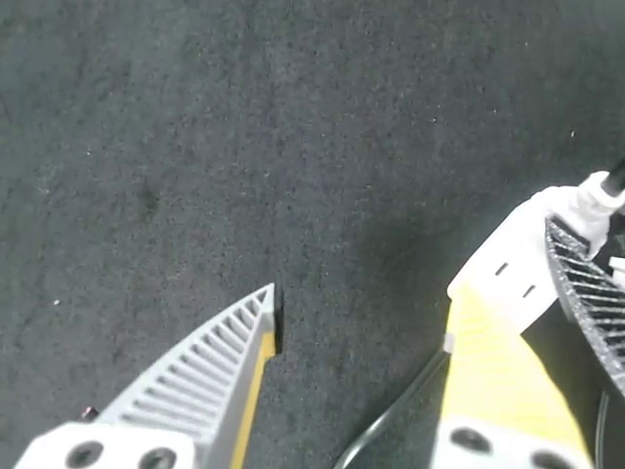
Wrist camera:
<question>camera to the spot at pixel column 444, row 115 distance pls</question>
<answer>About 17.9 cm</answer>
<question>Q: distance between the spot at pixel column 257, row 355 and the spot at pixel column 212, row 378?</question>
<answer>About 1.7 cm</answer>
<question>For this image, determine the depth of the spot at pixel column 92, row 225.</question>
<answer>About 18.8 cm</answer>
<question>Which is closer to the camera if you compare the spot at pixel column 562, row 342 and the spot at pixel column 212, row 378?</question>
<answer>The spot at pixel column 212, row 378</answer>
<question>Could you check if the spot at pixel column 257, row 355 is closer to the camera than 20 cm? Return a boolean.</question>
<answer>True</answer>
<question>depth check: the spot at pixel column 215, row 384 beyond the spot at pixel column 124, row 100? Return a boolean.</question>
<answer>False</answer>
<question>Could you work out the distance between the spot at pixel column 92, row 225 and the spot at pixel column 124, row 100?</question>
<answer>About 5.5 cm</answer>
